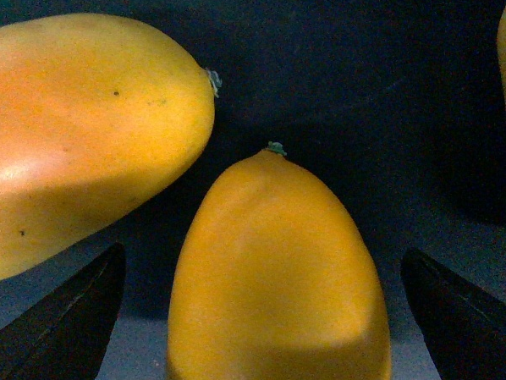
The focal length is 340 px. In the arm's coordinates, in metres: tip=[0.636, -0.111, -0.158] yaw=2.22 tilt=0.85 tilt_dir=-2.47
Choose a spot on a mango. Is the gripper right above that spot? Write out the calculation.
Mango: pixel (277, 281)
Going straight down, the gripper lands at: (262, 258)
Error right in the image ≈ 0.002 m
Error up in the image ≈ -0.008 m
Image right, in the arm's axes = (cos(yaw), sin(yaw)) = (cos(2.22), sin(2.22)) = (-0.605, 0.797)
Image up, in the arm's axes = (-sin(yaw), cos(yaw)) = (-0.797, -0.605)
Move = error right × image right + error up × image up = 0.002 × (-0.605, 0.797) + (-0.008) × (-0.797, -0.605) = (0.005, 0.006) m
New position = tip + move = (0.636, -0.111) + (0.005, 0.006) = (0.641, -0.105) m
Length of the move = √(0.005² + 0.006²) = 0.008 m
Lined up (within 0.02 m)? 0.008 < 0.02, so yes
